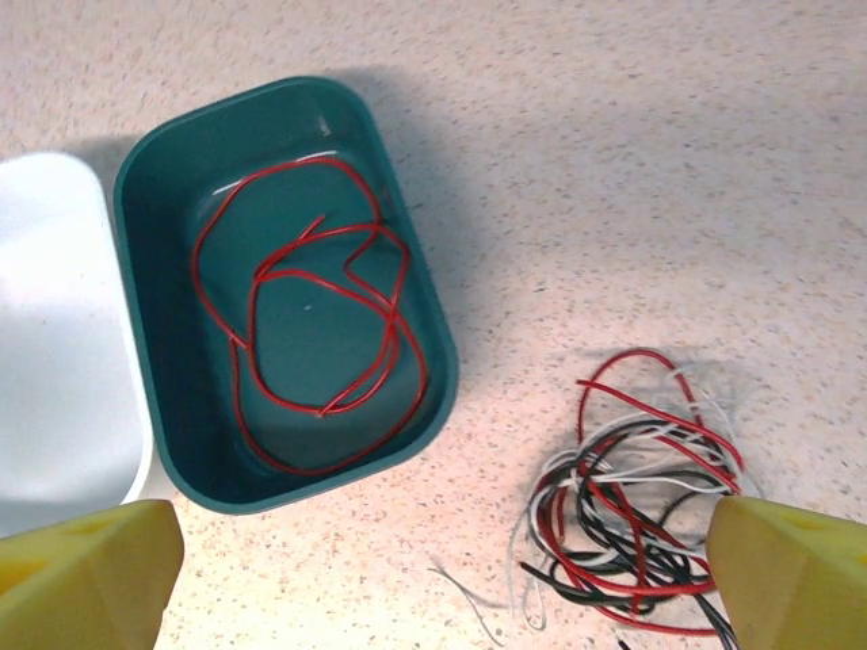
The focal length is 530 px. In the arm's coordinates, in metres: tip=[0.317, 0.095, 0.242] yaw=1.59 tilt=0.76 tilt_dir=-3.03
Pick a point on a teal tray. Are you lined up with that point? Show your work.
Teal tray: at (320, 339)
Spot straight below the gripper: (476, 503)
Error right in the image ≈ -0.098 m
Error up in the image ≈ 0.103 m
Image right, in the arm's axes = (cos(yaw), sin(yaw)) = (cos(1.59), sin(1.59)) = (-0.019, 1.000)
Image up, in the arm's axes = (-sin(yaw), cos(yaw)) = (-1.000, -0.019)
Move = error right × image right + error up × image up = -0.098 × (-0.019, 1.000) + 0.103 × (-1.000, -0.019) = (-0.101, -0.100) m
Goal = tip + move = (0.317, 0.095) + (-0.101, -0.100) = (0.216, -0.005) m
Distance to move = √((-0.101)² + (-0.100)²) = 0.142 m
Lined up (within 0.02 m)? 0.142 ≥ 0.02, so no
